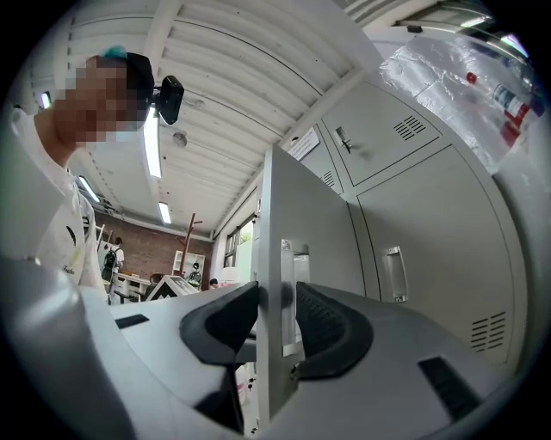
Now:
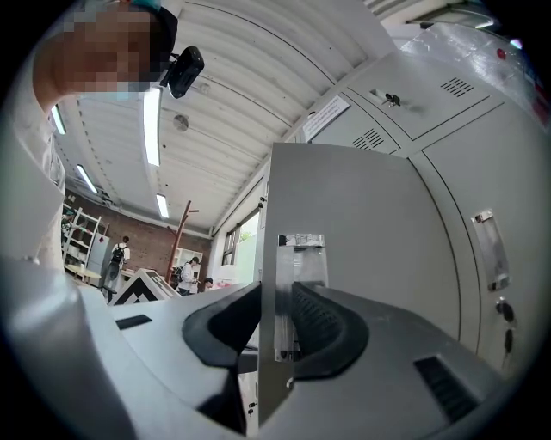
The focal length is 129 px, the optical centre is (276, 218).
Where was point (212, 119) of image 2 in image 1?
[208, 132]
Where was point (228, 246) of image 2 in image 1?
[229, 248]
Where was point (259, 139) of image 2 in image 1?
[253, 149]
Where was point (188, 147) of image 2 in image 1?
[187, 158]
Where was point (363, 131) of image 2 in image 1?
[324, 171]
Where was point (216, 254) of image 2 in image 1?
[218, 257]
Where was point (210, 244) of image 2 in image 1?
[211, 247]
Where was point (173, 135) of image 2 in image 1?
[173, 148]
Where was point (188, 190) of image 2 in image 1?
[189, 197]
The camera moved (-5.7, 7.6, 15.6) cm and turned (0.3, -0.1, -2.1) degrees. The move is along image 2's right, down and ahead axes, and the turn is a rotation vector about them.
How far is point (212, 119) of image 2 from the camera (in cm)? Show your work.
Match in image 1: (208, 132)
Lens distortion: too large to triangulate
Depth by eye ≈ 133.5 cm
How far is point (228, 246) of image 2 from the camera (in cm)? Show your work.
Match in image 1: (229, 248)
Lens distortion: small
Without the rotation = (229, 248) rotated by (-0.3, 0.1, 2.1) degrees = (228, 247)
Parallax in y = 247 − 246 = 1 px, too small to triangulate
Depth by eye ≈ 373.6 cm
